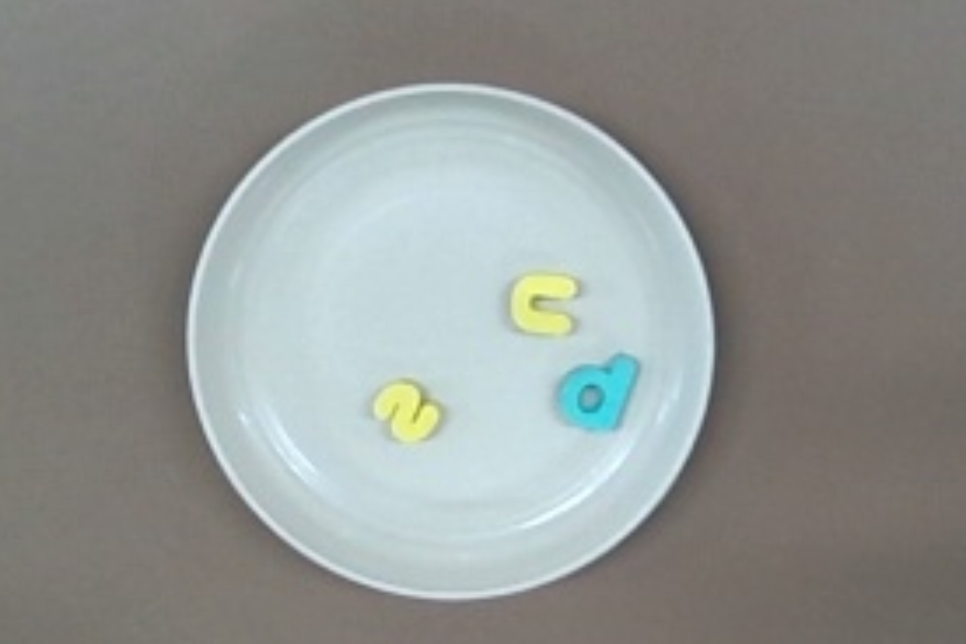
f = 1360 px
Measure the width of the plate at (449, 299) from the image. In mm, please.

About 199 millimetres

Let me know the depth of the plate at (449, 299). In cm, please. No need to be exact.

About 53 centimetres

